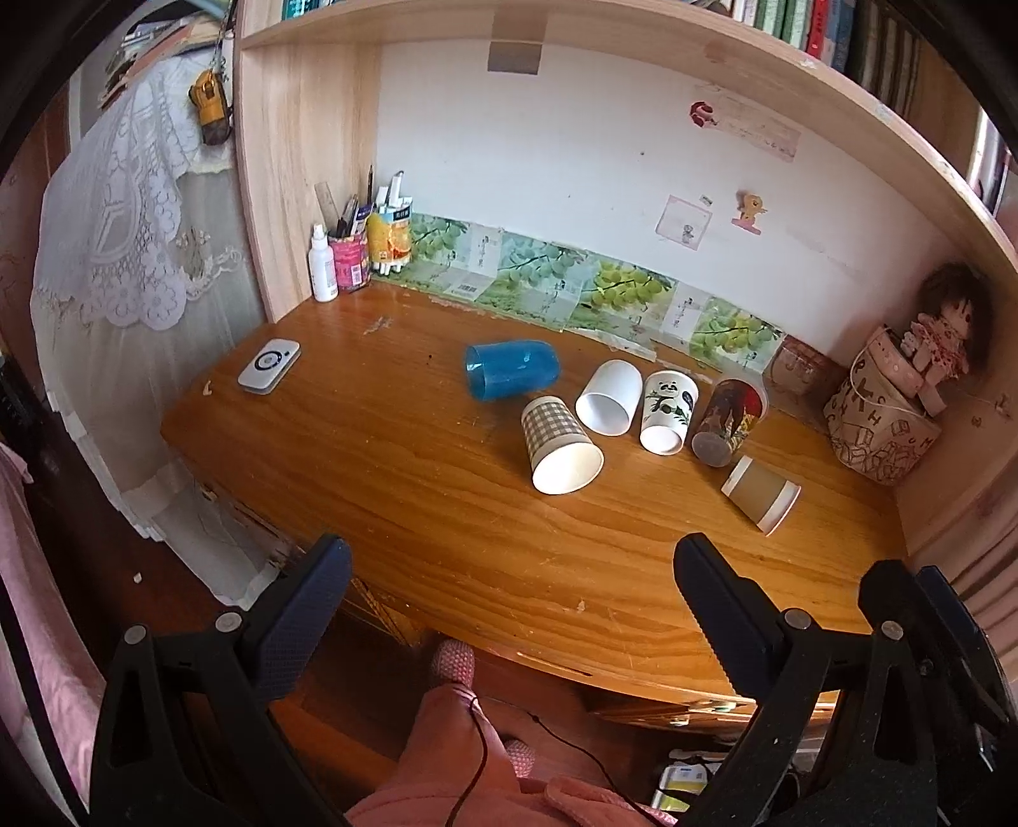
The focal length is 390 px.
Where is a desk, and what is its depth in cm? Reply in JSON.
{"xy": [395, 483], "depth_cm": 37.4}
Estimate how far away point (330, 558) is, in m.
0.092
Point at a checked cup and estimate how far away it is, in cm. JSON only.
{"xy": [560, 445], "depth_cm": 34.7}
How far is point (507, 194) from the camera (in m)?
0.557
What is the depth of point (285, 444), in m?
0.382
